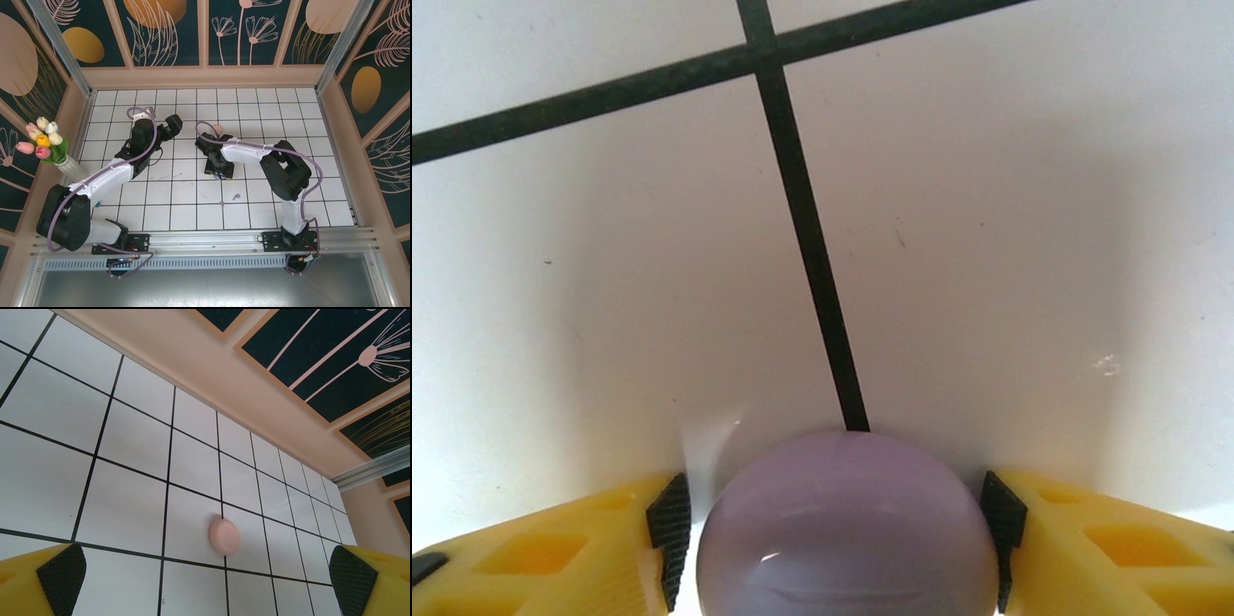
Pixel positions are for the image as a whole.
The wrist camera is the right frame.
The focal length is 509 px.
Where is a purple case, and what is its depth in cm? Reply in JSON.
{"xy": [842, 526], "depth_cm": 7.2}
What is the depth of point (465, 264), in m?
0.080
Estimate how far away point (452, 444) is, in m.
0.091
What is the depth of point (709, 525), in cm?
8.1
